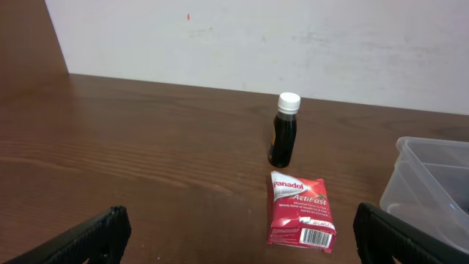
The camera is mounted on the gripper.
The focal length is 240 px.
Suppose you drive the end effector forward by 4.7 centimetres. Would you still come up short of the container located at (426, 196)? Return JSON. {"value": true}
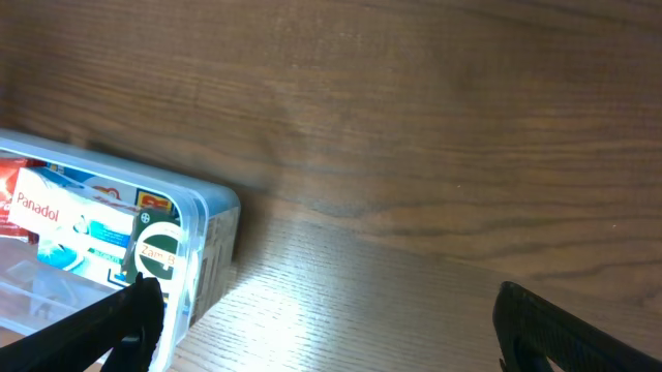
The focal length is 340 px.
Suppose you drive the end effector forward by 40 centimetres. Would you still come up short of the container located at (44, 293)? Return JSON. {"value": false}
